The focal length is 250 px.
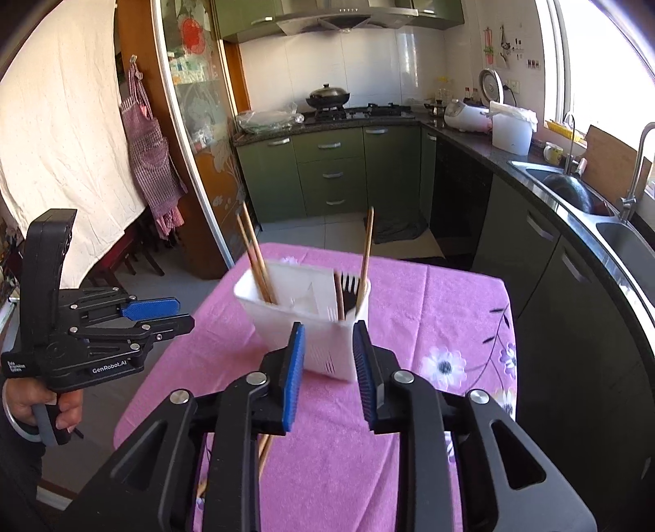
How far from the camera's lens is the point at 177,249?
2.043 metres

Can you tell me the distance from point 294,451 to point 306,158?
166.4 cm

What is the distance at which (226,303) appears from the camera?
18.67 inches

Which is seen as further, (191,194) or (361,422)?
(191,194)

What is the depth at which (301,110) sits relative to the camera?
1797mm

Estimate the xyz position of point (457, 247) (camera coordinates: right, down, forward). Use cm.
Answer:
(70.4, -11.9, 121.5)

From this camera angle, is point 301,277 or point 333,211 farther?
point 333,211

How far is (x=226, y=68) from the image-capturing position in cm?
127.8

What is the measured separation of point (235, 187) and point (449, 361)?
1.660 m

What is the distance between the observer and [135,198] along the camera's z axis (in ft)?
3.287

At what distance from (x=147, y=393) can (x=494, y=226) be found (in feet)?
3.753

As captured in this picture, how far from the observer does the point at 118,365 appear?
11.0 cm

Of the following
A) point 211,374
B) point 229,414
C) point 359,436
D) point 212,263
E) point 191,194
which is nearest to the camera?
point 229,414

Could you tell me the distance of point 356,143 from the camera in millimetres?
1510

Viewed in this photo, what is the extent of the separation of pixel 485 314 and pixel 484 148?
0.869 metres

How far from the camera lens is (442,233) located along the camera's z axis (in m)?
1.412

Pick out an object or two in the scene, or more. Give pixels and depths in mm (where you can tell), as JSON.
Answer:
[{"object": "steel sink", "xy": [626, 247]}, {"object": "checked apron", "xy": [151, 152], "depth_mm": 931}, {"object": "white divided utensil holder", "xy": [266, 310], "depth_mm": 252}, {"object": "fork", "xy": [349, 291], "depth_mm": 270}]

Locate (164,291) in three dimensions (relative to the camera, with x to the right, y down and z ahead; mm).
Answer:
(-1225, 168, 1643)
